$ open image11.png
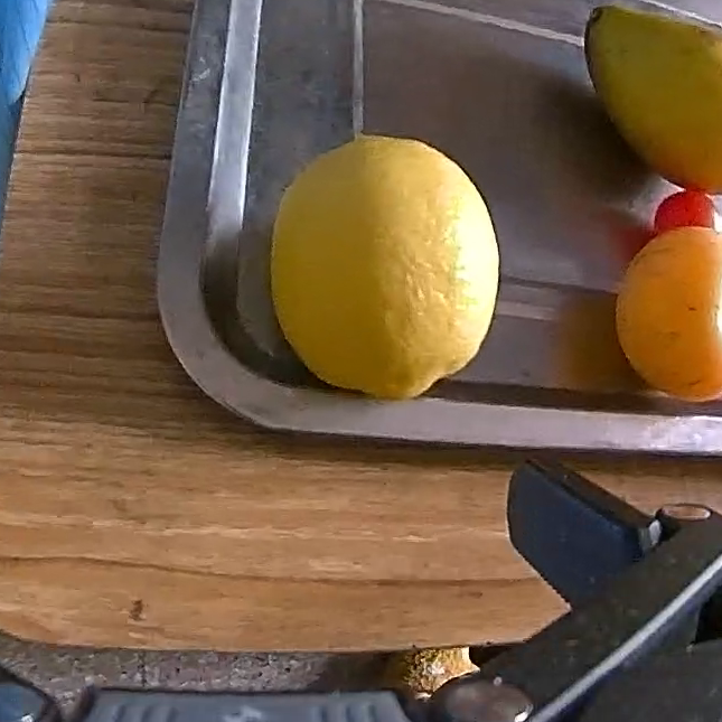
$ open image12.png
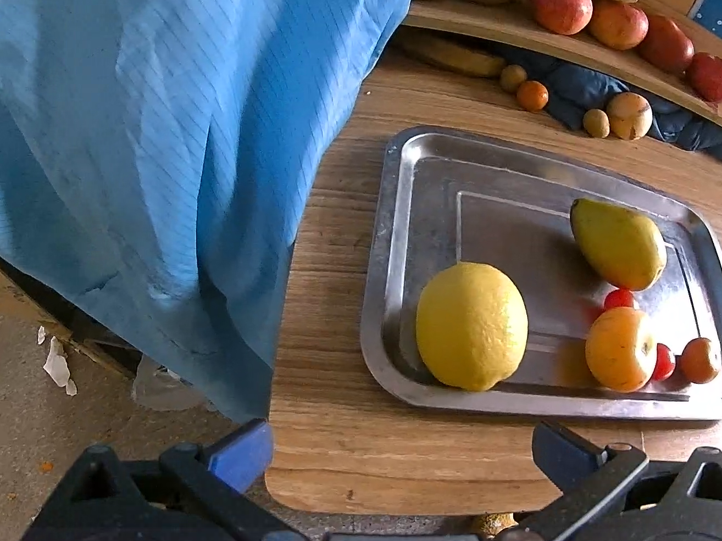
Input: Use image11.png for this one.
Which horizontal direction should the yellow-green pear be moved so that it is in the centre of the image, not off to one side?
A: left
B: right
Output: A: left
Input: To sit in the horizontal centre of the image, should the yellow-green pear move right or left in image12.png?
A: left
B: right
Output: A: left
